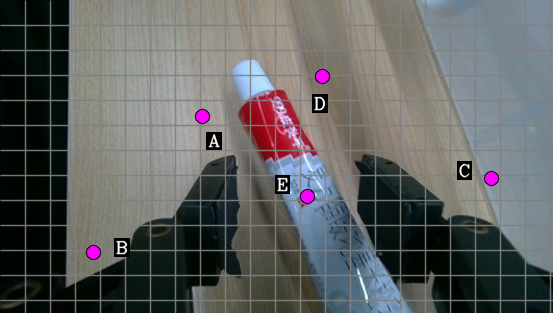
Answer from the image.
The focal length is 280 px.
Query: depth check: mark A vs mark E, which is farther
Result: mark A
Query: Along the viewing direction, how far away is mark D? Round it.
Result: 13 centimetres
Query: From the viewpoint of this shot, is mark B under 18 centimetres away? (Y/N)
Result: Y
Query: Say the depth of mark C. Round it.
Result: 12 centimetres
